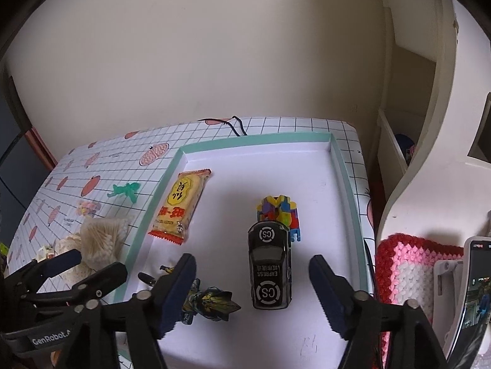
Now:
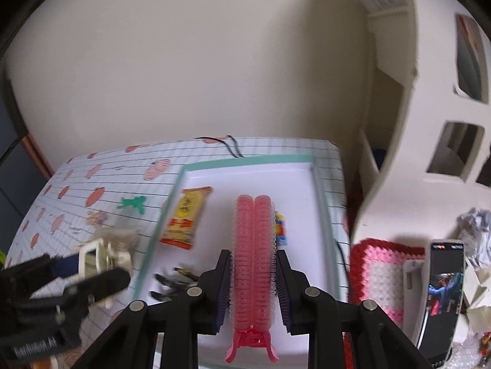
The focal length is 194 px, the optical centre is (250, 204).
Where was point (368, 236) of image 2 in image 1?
[397, 230]
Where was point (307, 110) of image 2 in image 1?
[320, 89]
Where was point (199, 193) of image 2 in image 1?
[195, 176]
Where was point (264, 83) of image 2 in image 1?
[272, 59]
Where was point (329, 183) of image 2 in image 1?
[350, 167]
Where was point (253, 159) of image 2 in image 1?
[260, 137]
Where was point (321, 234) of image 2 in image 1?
[343, 228]
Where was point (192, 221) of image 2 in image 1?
[186, 210]
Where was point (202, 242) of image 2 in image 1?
[196, 235]
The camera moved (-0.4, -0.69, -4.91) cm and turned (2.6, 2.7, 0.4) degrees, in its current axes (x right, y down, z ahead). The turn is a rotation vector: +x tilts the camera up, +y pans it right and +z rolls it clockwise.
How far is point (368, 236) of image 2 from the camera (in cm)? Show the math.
Match in image 1: (397, 230)
Lens distortion: too large to triangulate
Depth by eye ≈ 21.5 cm
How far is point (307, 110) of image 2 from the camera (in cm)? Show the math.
Match in image 1: (320, 89)
Lens distortion: too large to triangulate
Depth by eye ≈ 40.2 cm
